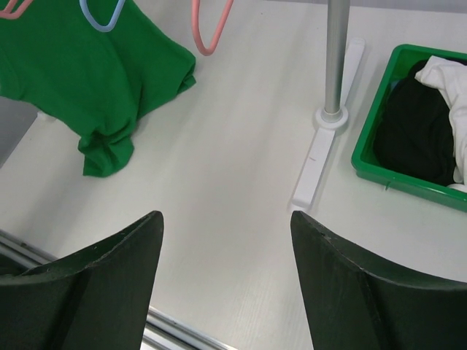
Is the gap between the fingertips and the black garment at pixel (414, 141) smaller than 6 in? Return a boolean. false
